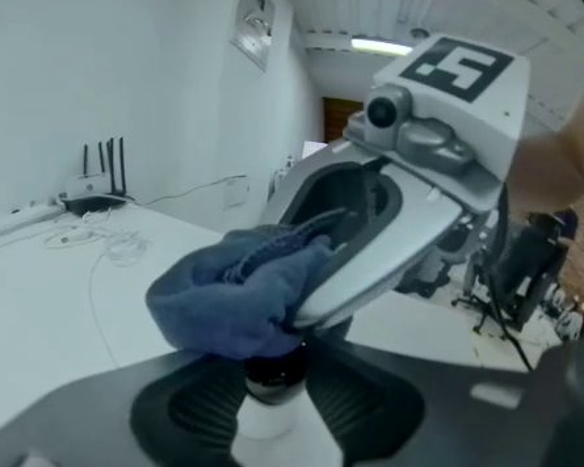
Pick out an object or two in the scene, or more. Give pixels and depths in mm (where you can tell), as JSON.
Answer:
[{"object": "crumpled blue cloth", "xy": [232, 287]}, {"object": "router", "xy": [101, 180], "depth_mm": 441}]

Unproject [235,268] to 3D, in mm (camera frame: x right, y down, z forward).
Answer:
(-26, 16, 90)

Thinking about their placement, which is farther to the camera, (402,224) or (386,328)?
(386,328)

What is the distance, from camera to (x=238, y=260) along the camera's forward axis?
0.09 m

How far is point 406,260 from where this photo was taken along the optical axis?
0.298 ft

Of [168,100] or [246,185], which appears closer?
[168,100]

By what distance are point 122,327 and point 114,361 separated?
50mm

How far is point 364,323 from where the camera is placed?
285mm

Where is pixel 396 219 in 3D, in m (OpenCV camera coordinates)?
(0.056, -0.008, 0.102)

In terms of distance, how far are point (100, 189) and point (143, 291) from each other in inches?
18.29

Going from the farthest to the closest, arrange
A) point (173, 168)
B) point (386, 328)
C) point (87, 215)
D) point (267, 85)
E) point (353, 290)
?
point (267, 85) > point (173, 168) > point (87, 215) > point (386, 328) > point (353, 290)

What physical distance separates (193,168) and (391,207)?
1124 millimetres

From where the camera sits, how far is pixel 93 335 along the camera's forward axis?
0.491ft

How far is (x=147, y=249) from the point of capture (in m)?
0.34

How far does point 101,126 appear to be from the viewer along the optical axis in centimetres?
53.2

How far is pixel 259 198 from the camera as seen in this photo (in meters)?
1.73

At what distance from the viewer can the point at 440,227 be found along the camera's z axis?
0.306 feet

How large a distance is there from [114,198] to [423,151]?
0.72 meters
